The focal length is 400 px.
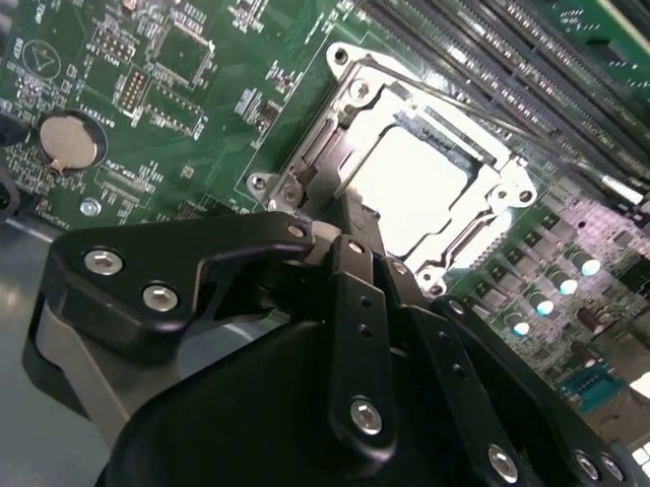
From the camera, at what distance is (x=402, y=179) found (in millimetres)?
155

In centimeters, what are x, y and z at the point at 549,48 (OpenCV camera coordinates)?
(7.9, -6.7, 13.9)

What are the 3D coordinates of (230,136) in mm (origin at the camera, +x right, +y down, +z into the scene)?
(-36, -40, 154)

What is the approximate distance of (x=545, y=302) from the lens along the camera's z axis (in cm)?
18.5

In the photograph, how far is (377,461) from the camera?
60 millimetres

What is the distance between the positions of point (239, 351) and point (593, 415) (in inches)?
8.72

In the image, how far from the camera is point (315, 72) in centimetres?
14.4

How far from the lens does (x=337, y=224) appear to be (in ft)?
0.487

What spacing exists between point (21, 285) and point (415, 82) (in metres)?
0.159

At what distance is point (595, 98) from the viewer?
0.148 m

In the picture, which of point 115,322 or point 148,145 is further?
point 148,145

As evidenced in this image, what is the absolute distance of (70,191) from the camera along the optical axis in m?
0.162

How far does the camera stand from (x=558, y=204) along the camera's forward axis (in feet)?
0.562

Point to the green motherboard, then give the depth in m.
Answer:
(204, 123), 0.151 m

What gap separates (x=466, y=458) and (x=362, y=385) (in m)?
0.020

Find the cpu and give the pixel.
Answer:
(415, 189)

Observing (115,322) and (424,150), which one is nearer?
(115,322)

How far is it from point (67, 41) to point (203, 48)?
47mm

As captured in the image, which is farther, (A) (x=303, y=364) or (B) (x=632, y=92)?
(B) (x=632, y=92)
